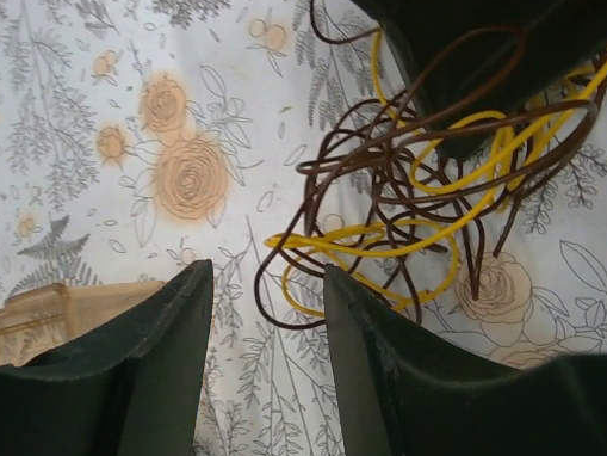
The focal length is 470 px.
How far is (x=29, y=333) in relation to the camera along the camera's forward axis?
0.877 ft

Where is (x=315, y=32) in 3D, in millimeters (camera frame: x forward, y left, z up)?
(203, -5, 85)

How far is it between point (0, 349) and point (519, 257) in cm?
29.2

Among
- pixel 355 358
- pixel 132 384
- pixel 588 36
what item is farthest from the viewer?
pixel 588 36

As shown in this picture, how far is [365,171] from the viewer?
194 millimetres

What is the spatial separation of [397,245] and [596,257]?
66mm

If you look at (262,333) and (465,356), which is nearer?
(465,356)

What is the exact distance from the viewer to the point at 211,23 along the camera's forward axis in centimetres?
22.2

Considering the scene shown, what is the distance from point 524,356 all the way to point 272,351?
10.0 cm

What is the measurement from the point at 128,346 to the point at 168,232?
6.20 inches

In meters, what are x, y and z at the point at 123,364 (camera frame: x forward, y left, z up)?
(0.067, 0.026, -0.020)

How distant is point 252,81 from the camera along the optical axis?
21.4 centimetres

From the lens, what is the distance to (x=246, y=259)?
0.214 metres

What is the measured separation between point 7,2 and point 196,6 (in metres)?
0.150

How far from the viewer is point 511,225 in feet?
0.567

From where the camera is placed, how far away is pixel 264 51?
21.2 cm

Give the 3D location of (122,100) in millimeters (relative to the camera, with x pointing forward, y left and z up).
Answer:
(243, 97, 68)

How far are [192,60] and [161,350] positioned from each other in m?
0.183

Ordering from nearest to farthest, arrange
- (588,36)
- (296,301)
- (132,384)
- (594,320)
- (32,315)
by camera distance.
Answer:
(132,384), (588,36), (594,320), (296,301), (32,315)

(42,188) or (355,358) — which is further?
(42,188)

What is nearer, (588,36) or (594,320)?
(588,36)

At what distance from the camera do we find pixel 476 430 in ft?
0.156

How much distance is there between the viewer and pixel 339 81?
19.8 centimetres
